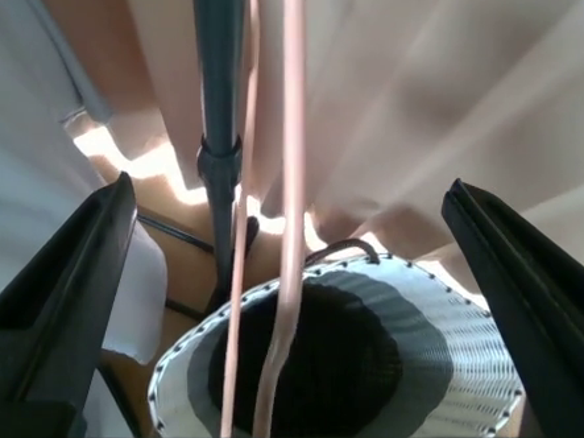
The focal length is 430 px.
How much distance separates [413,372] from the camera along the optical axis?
2.840 feet

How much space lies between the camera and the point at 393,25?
0.412 meters

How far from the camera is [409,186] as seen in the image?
0.704m

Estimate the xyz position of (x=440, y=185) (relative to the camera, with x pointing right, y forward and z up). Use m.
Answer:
(0.229, 0.682, 0.052)

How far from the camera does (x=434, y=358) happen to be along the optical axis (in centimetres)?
81.5

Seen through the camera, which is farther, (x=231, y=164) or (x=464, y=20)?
(x=464, y=20)

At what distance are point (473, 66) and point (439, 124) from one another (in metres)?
0.112

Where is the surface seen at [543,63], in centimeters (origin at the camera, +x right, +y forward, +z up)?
(23.1, 40.9, 14.3)

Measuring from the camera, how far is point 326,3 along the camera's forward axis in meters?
0.407

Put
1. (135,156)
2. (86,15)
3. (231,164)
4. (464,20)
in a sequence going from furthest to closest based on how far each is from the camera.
(135,156) → (86,15) → (464,20) → (231,164)

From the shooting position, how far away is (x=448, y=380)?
781 mm

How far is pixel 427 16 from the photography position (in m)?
0.392

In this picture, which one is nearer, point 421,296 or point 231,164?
point 231,164

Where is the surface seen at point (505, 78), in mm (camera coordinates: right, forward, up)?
(211, 440, 139)

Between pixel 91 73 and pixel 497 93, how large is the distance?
0.574 m

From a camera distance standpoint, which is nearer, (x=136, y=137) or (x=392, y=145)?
(x=392, y=145)

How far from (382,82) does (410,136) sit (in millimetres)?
115

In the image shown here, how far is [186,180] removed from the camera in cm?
100.1

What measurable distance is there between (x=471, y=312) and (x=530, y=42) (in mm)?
413

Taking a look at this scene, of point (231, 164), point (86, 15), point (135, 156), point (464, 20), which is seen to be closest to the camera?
point (231, 164)

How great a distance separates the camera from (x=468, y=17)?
0.381 m

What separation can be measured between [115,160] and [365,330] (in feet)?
2.348

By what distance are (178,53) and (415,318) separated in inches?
23.96
